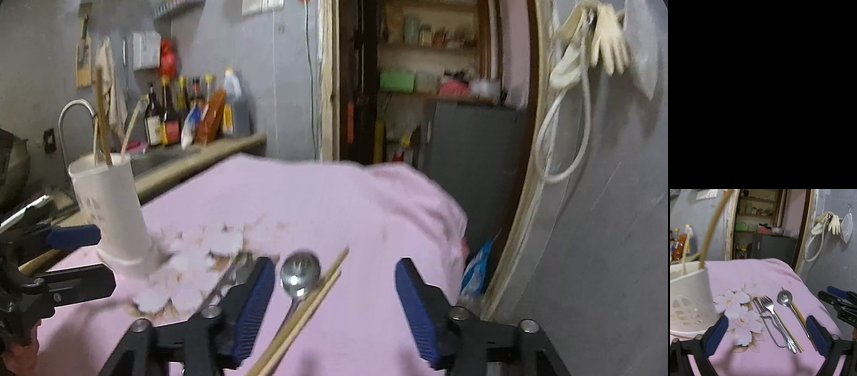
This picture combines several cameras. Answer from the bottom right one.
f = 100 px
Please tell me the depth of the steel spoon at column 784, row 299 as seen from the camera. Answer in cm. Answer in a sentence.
Looking through the camera, the steel spoon at column 784, row 299 is about 25.5 cm away.

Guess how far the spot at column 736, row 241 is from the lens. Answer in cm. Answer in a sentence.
The photo places the spot at column 736, row 241 at a depth of 187.4 cm.

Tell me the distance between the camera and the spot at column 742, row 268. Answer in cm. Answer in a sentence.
The camera is separated from the spot at column 742, row 268 by 41.3 cm.

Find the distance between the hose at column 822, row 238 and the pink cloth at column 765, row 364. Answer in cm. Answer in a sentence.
The straight-line distance between the hose at column 822, row 238 and the pink cloth at column 765, row 364 is 92.2 cm.

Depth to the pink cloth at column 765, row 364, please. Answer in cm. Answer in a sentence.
From the lens, the pink cloth at column 765, row 364 is about 11.9 cm away.

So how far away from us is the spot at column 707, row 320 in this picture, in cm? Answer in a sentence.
The distance between the camera and the spot at column 707, row 320 comes out to 13.2 cm.

